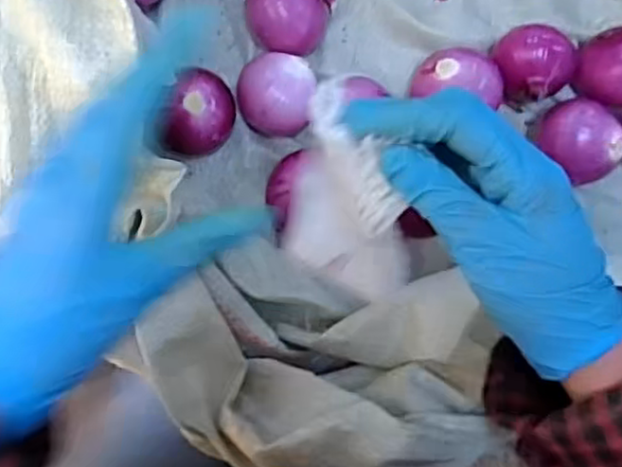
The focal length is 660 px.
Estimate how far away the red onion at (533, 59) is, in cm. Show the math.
Opposite edges: (500, 75), (575, 45)
Real size: about 6.5 cm
Size in pixels = sqrt((575 - 500)^2 + (75 - 45)^2) = 81 px
Depth = focal length * real size / size in pixels = 660 * 6.5 / 81 = 53.0 cm
